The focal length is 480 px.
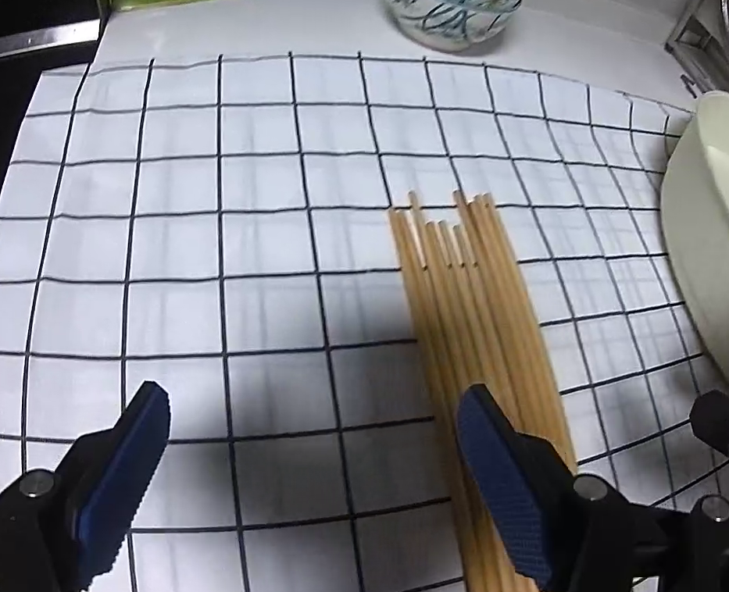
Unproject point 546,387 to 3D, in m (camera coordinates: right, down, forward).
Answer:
(0.095, 0.048, 0.234)

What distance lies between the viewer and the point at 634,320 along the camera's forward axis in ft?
0.889

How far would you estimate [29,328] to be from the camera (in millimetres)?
186

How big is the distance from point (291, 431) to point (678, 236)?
28.0 centimetres

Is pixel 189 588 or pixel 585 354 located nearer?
pixel 189 588

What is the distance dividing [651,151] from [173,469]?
1.402 ft

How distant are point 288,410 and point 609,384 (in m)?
0.179

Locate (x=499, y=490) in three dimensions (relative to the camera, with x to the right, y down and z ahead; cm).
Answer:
(2.9, 4.1, 9.2)

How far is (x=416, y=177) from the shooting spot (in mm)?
281

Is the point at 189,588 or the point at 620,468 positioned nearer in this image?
the point at 189,588

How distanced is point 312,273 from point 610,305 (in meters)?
0.184

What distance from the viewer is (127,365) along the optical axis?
0.196 meters

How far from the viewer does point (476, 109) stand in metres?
0.313

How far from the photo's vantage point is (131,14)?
1.027ft

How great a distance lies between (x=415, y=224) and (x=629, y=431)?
6.82 inches

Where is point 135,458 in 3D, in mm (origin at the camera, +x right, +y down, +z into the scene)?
(-47, 35, 88)

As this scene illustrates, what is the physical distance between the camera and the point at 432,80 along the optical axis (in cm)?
30.9

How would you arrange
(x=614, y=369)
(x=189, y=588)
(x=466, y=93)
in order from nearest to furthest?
1. (x=189, y=588)
2. (x=614, y=369)
3. (x=466, y=93)

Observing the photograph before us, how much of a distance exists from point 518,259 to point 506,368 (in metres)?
0.070

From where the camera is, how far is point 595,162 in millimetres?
329

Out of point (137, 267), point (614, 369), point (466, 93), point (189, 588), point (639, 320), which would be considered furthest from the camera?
point (466, 93)

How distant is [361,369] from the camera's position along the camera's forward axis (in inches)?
8.73

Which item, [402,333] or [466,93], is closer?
[402,333]
